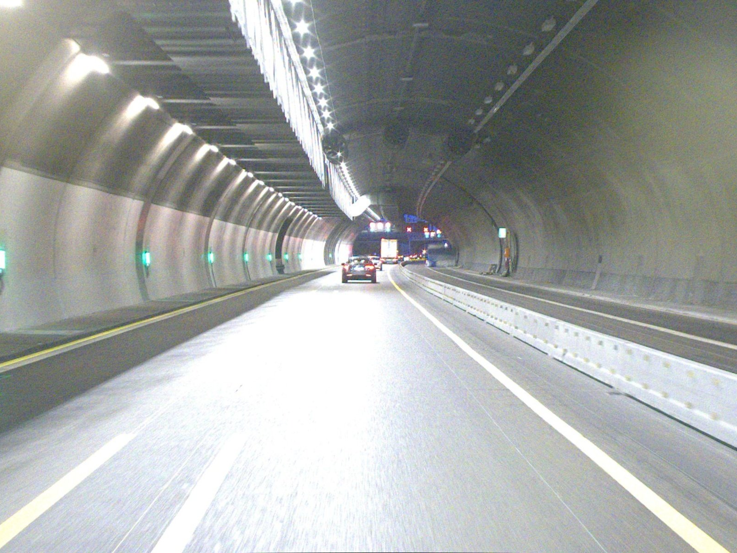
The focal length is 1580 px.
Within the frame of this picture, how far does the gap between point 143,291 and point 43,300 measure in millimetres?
13374

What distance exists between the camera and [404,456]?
39.3ft

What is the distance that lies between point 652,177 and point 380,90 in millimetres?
13196

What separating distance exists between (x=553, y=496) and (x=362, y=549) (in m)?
2.13

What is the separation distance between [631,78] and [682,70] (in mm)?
4967

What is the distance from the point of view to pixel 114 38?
2643cm

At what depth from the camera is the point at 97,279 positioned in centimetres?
3747

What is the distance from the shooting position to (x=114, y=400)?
16.6 meters

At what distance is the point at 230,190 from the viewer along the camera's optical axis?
63.6 m

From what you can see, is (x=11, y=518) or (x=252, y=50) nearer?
(x=11, y=518)

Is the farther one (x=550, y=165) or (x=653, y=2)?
(x=550, y=165)

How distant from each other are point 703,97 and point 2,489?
105 ft

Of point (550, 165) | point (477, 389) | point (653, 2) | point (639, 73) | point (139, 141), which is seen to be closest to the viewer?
point (477, 389)

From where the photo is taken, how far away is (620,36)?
39868 millimetres

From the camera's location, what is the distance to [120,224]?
40.8m

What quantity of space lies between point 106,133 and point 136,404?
18705 mm

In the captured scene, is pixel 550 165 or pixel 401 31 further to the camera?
pixel 550 165

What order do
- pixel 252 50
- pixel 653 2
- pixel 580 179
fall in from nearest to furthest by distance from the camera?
1. pixel 252 50
2. pixel 653 2
3. pixel 580 179

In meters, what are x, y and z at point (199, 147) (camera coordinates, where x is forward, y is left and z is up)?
(48.16, 5.15, 3.90)

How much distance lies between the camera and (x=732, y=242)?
4516 cm

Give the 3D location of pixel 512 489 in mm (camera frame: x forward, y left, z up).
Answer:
(10555, -963, -1412)

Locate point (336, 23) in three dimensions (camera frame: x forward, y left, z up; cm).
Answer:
(4209, 86, 671)

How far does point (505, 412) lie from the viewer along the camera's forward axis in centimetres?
1535
